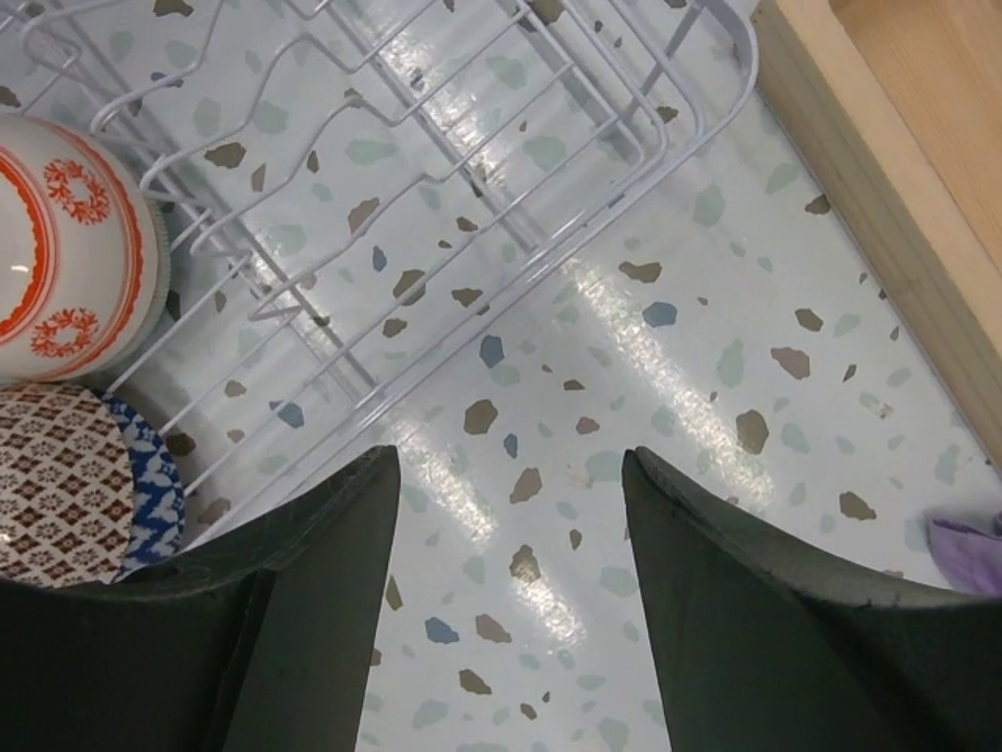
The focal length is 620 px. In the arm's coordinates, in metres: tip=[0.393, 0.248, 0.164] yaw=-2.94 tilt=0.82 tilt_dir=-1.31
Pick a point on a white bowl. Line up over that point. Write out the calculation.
White bowl: pixel (85, 265)
Spot straight below the gripper: (529, 404)
Error right in the image ≈ -0.172 m
Error up in the image ≈ 0.060 m
Image right, in the arm's axes = (cos(yaw), sin(yaw)) = (cos(-2.94), sin(-2.94)) = (-0.980, -0.200)
Image up, in the arm's axes = (-sin(yaw), cos(yaw)) = (0.200, -0.980)
Move = error right × image right + error up × image up = -0.172 × (-0.980, -0.200) + 0.060 × (0.200, -0.980) = (0.181, -0.024) m
New position = tip + move = (0.393, 0.248) + (0.181, -0.024) = (0.574, 0.224) m
Distance to move = √(0.181² + (-0.024)²) = 0.183 m
Lined up already (within 0.02 m)? 0.183 ≥ 0.02, so no
